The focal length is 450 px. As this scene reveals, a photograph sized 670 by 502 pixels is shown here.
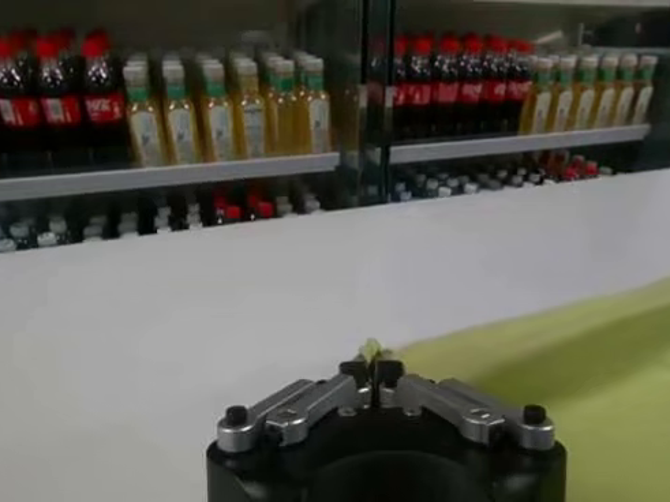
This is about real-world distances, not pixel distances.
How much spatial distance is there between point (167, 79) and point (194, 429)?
31.62 inches

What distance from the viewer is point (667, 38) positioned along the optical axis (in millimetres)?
1217

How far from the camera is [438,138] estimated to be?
3.682 ft

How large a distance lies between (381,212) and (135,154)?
2.015 feet

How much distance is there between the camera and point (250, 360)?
12.04 inches

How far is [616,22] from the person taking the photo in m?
1.398

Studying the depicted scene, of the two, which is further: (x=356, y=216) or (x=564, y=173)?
(x=564, y=173)

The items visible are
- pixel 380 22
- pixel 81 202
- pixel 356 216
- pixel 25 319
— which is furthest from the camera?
pixel 81 202

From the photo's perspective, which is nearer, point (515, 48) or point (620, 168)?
point (515, 48)

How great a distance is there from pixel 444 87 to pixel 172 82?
0.614 meters

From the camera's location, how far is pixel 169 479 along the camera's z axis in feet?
0.740

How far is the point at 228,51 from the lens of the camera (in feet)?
3.755

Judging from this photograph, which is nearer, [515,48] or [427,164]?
[515,48]

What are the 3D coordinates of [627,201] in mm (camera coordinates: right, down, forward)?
(388, -66, 582)

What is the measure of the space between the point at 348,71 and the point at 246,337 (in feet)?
2.412

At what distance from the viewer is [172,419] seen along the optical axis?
26.0 cm

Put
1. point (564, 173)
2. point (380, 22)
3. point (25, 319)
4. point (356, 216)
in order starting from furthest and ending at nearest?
1. point (564, 173)
2. point (380, 22)
3. point (356, 216)
4. point (25, 319)

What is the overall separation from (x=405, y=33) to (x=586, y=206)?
0.929 m

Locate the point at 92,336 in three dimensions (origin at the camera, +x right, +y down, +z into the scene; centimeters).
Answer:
(-17.6, 6.2, 32.8)

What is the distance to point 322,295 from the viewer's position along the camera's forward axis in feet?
1.241

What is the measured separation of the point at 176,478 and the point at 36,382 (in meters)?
0.128

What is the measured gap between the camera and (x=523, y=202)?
0.572 metres

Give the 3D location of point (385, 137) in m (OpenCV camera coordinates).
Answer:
(0.109, -0.243, 0.959)
